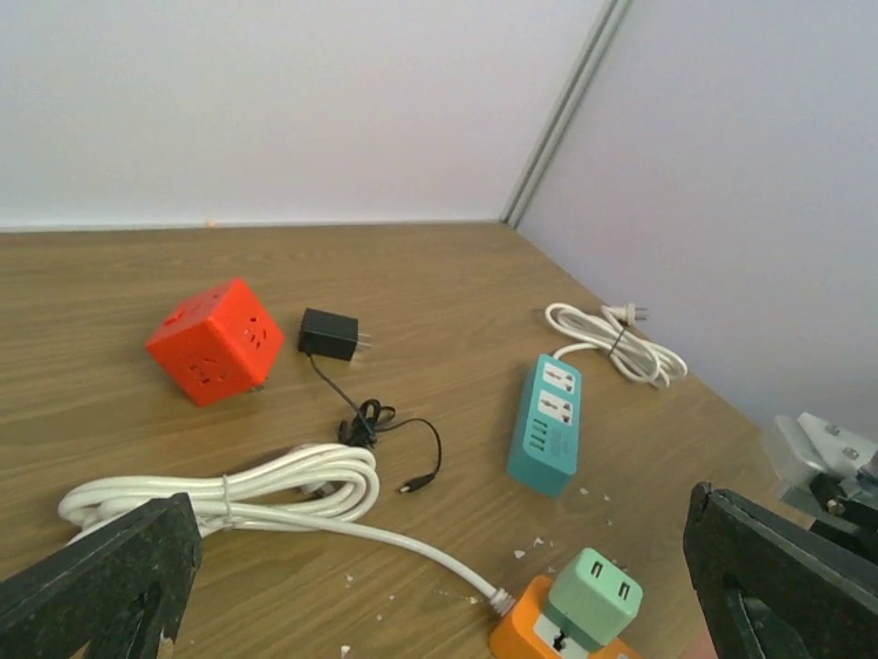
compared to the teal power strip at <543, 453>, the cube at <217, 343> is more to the left in this shot.
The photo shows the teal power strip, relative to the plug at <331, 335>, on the right.
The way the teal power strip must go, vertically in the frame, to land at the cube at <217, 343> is up.
